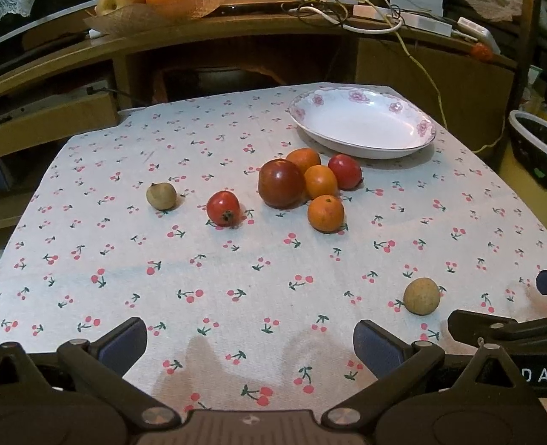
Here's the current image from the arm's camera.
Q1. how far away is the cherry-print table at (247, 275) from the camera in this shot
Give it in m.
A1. 0.228 metres

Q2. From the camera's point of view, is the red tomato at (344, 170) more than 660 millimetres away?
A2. no

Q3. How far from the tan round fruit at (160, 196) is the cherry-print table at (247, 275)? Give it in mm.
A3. 113 millimetres

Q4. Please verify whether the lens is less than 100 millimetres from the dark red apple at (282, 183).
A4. no

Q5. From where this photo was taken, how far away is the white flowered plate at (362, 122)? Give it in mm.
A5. 399 millimetres

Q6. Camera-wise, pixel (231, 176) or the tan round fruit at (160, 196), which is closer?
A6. the tan round fruit at (160, 196)

